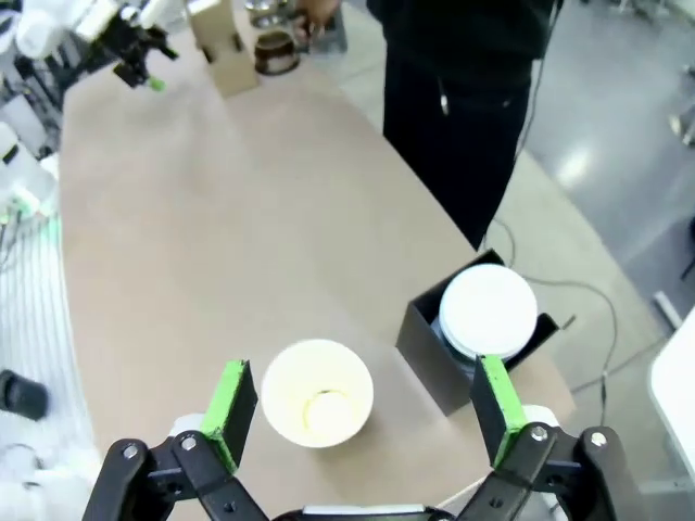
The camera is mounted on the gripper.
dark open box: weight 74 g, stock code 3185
ok so the spot at (546, 280) and the spot at (440, 214), which one is further away from the camera in this shot
Answer: The spot at (546, 280).
checking depth order, the spot at (631, 91) or the empty white paper cup at (317, 394) nearer the camera?
Answer: The empty white paper cup at (317, 394).
How far from the camera would you say the spot at (23, 314) is?
Answer: 0.678 meters.
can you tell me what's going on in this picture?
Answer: a gripper with green-edged fingers is over a brown tabletop with a round white cup and an open dark box holding a white-topped container, while a person in dark clothes stands nearby.
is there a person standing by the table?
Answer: yes, someone in dark clothes is standing next to it.
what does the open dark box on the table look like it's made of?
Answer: cardboard, by the look of it
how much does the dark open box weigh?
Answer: 74 g
